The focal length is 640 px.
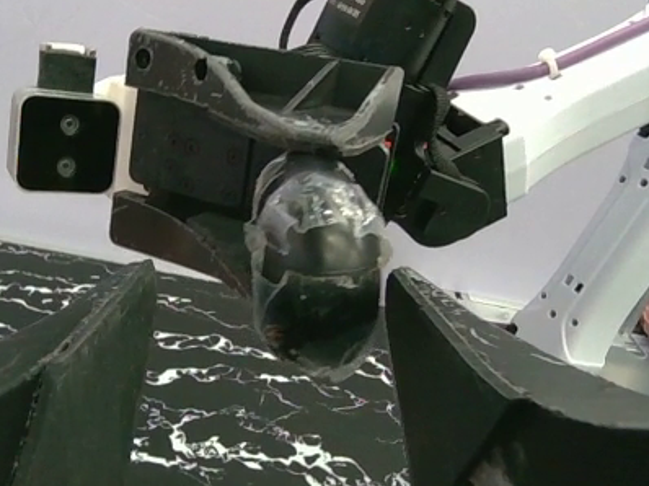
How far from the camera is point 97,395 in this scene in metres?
0.10

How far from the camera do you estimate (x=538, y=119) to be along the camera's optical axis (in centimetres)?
36.1

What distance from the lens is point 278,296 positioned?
0.380 ft

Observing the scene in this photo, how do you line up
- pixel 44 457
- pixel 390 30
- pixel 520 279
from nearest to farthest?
pixel 44 457, pixel 390 30, pixel 520 279

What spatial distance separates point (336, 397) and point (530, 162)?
1.217 feet

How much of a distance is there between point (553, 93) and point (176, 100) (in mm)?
235

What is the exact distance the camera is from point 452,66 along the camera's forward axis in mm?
318

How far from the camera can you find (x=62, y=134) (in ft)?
0.84

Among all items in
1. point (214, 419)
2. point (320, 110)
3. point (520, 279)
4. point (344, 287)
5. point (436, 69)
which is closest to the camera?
point (344, 287)

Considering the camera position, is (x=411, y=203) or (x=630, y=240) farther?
(x=630, y=240)

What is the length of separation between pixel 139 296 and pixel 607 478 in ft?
0.32

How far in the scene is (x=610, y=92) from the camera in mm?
375

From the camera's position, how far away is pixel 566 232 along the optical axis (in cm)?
85.8

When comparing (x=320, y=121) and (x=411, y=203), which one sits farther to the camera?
(x=411, y=203)

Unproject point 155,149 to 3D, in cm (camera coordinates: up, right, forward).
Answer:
(3.7, -6.6, 24.3)

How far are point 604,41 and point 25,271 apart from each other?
62.5 centimetres

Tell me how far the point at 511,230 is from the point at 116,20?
56.1 cm

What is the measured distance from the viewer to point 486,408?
0.09m

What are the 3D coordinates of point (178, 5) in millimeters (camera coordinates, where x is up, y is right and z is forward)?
(269, -165, 693)

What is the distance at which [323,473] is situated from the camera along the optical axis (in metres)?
0.57

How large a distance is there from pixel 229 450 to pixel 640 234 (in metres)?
0.38

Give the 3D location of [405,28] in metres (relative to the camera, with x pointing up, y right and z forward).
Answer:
(0.097, 0.036, 0.285)

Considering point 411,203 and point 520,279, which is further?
point 520,279
